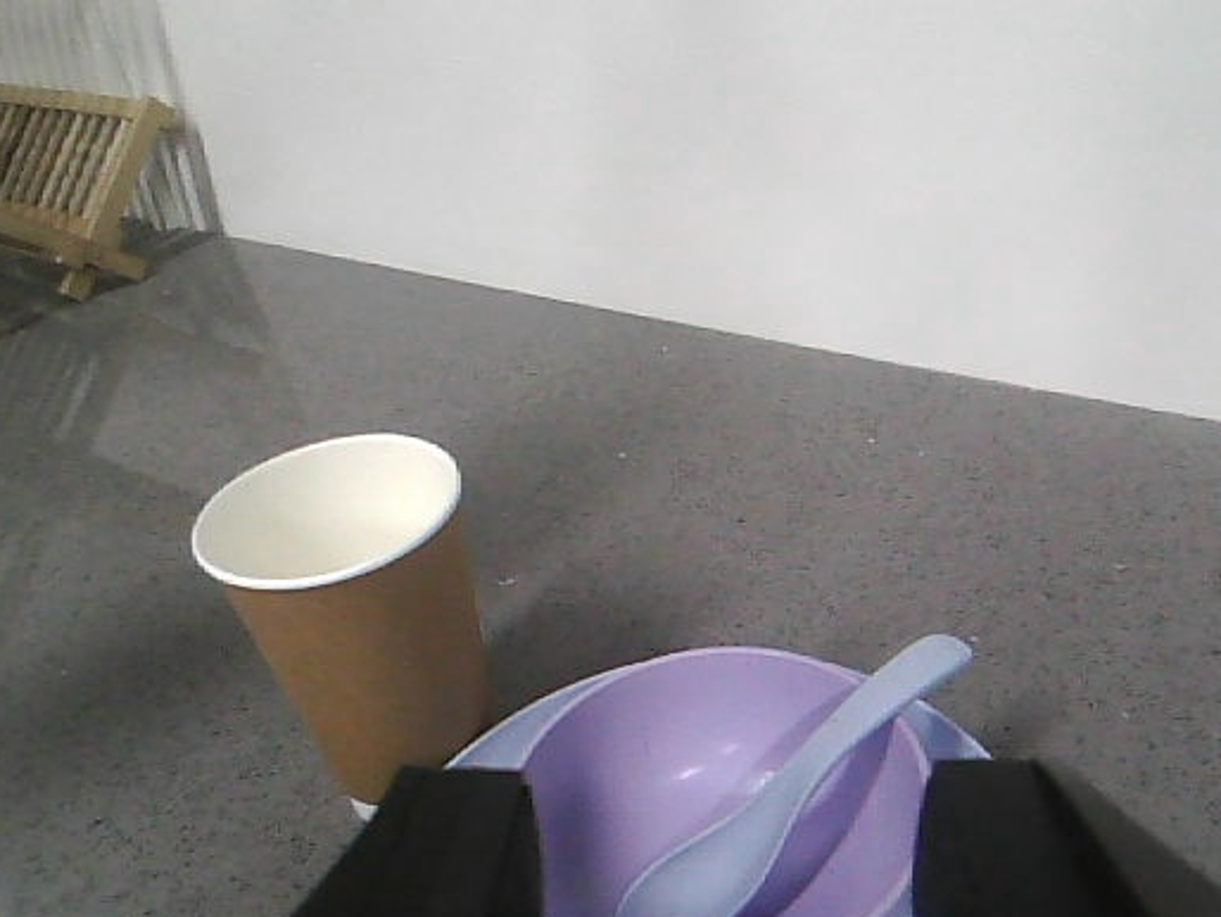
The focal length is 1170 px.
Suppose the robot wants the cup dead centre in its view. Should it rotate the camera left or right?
left
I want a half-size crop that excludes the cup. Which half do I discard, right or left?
left
